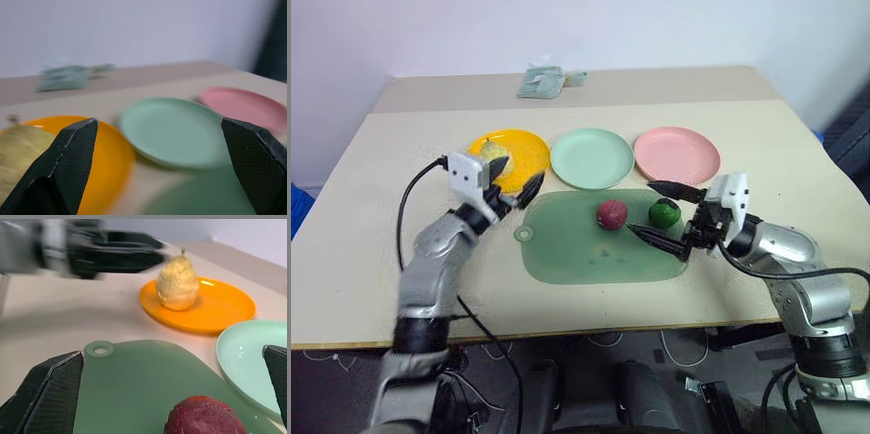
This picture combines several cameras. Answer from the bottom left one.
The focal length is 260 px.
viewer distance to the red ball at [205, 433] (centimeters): 18.4
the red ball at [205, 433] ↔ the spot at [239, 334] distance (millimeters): 223
